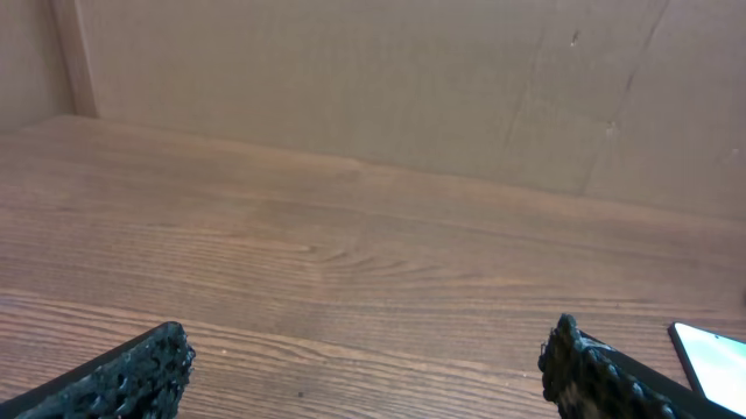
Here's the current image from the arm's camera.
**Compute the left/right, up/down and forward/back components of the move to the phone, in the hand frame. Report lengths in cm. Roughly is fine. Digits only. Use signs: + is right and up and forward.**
30, -19, 17

